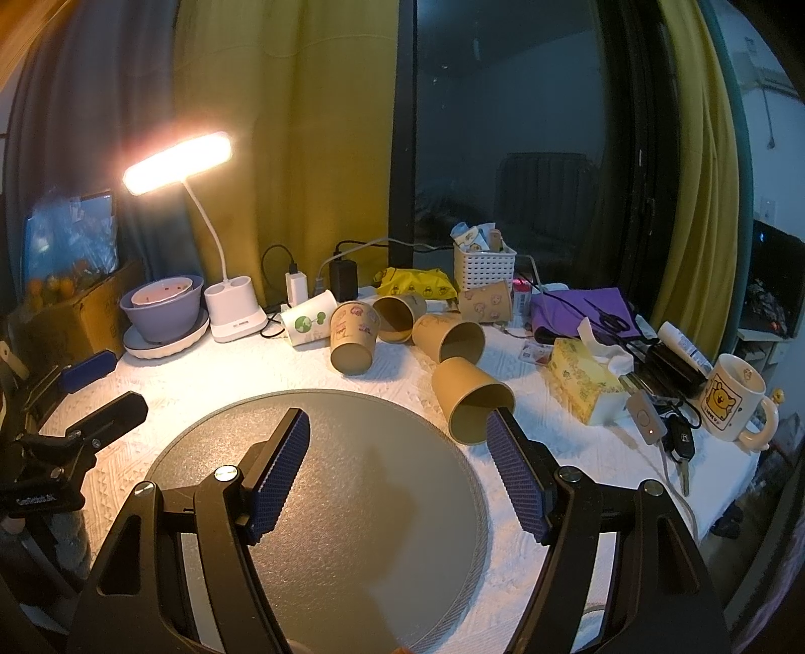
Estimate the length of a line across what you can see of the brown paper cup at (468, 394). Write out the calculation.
Actual size ≈ 5.5 cm
Edges: (446, 417), (488, 375)
Size in pixels = √((488 - 446)² + (417 - 375)²) = 59 px
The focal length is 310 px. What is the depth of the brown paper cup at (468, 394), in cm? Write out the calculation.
Distance from the camera = focal length · actual size / size in pixels = 310 · 5.5 / 59 = 28.9 cm
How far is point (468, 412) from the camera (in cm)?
30.8
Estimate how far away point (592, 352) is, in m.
0.330
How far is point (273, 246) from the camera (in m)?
0.498
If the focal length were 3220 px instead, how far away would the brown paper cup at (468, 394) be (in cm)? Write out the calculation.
Distance from the camera = focal length · actual size / size in pixels = 3220 · 5.5 / 59 = 300.2 cm
